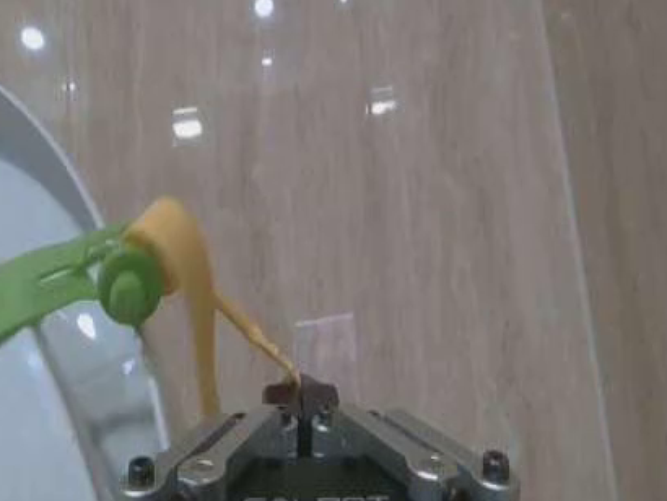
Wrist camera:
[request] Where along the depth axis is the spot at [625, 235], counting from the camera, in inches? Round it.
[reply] Somewhere near 18 inches.
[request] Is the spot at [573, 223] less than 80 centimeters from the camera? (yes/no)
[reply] Yes.
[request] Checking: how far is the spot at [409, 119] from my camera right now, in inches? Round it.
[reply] Close to 21 inches.
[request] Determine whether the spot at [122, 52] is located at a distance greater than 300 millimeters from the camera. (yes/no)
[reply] Yes.
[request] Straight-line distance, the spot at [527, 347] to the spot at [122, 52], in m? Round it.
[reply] Roughly 0.45 meters.
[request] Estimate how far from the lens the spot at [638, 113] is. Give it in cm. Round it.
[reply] I'd say 44 centimeters.
